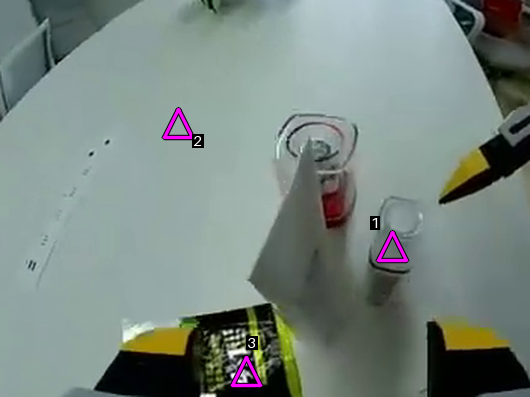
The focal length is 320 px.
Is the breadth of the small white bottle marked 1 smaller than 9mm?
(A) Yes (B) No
(B)
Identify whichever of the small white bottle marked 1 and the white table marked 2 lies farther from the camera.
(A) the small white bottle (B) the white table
(B)
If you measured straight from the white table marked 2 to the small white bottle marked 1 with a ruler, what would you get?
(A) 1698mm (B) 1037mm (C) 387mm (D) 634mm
(C)
